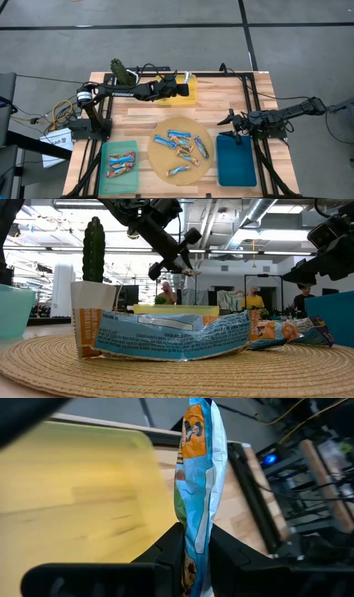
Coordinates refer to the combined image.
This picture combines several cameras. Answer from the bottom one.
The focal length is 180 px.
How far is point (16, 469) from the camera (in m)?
0.204
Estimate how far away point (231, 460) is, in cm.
51.7
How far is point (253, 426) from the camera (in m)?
3.190
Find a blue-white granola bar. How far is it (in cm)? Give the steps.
Location: (200, 464)
Edges: (173, 494), (220, 500)
Size in the image = √((220 - 173)² + (500 - 494)²) = 47 px
True size ≈ 2.5 cm
Depth = focal length · true size / size in the image = 180 · 2.5 / 47 = 9.6 cm
